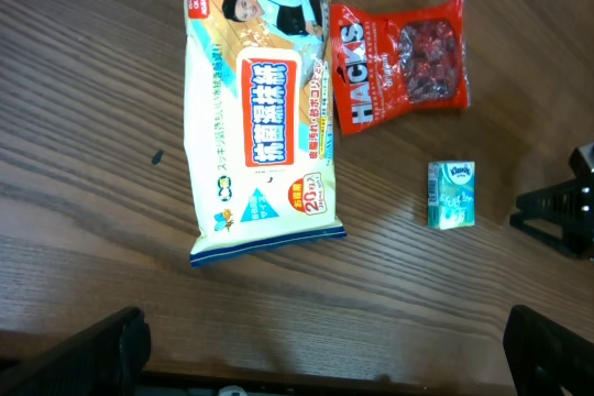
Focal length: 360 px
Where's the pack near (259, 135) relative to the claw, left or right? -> left
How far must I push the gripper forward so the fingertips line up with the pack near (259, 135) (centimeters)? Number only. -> 20.7
